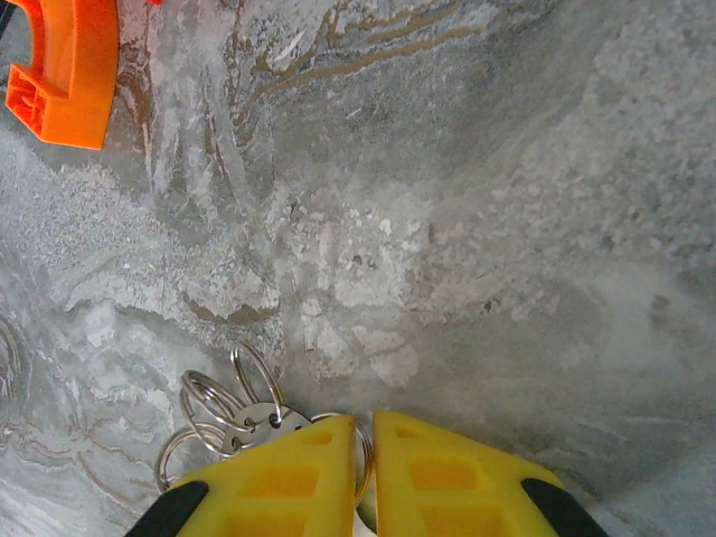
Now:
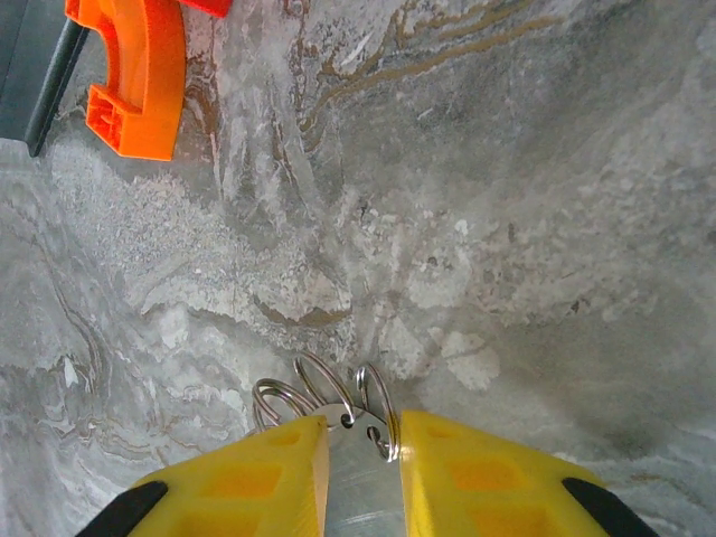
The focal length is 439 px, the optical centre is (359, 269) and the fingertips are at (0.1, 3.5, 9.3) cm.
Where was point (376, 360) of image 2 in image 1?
[302, 358]
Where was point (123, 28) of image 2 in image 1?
[50, 6]
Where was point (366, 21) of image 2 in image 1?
[300, 19]
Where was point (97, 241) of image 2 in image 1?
[20, 232]
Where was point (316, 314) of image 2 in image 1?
[244, 312]
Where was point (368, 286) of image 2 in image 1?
[296, 284]
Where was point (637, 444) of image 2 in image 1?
[539, 438]
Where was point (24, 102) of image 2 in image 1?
out of view
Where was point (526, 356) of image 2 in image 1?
[442, 354]
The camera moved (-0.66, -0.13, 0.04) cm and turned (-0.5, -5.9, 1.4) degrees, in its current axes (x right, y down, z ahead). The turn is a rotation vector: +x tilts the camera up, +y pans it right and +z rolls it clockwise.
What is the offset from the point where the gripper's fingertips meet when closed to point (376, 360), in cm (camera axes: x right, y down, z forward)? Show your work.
Match in image 1: (302, 358)
Lens distortion: small
Without the rotation = (302, 358) rotated by (0.5, 5.9, -1.4) degrees = (350, 354)
Disparity in x = 350 - 376 = -26 px
Pixels from centre = 350 - 359 = -9 px
Depth = (focal length · move right - pixels from centre · move ahead) / disparity = (439 · (-0.66) - (-9) · 0.04) / (-26) = (-289.74 - (-0.36)) / (-26) = -289.38 / (-26) = 11.1 cm
Right of the camera = (x - centre x) · depth / focal length = (376 - 359) · 11.1 / 439 = 0.4 cm
Down from the camera = (y - centre y) · depth / focal length = (360 - 269) · 11.1 / 439 = 2.3 cm
Offset = (right, down, depth) - fingertips = (0.4, 2.3, 11.1) - (0.1, 3.5, 9.3) = (0.3, -1.2, 1.8) cm
If I closed now, would that point be between the fingertips? no
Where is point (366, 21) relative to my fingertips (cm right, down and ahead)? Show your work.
Match in image 1: (300, 19)
Lens distortion: small
Without the rotation = (300, 19) rotated by (0.5, 5.9, -1.4) degrees = (339, 17)
Disparity in x = 339 - 366 = -27 px
Pixels from centre = 339 - 359 = -20 px
Depth = (focal length · move right - pixels from centre · move ahead) / disparity = (439 · (-0.66) - (-20) · 0.04) / (-27) = (-289.74 - (-0.8)) / (-27) = -288.94 / (-27) = 10.7 cm
Right of the camera = (x - centre x) · depth / focal length = (366 - 359) · 10.7 / 439 = 0.2 cm
Down from the camera = (y - centre y) · depth / focal length = (21 - 269) · 10.7 / 439 = -6.0 cm
Offset = (right, down, depth) - fingertips = (0.2, -6.0, 10.7) - (0.1, 3.5, 9.3) = (0.1, -9.5, 1.4) cm
If I closed now, would that point be between the fingertips? no
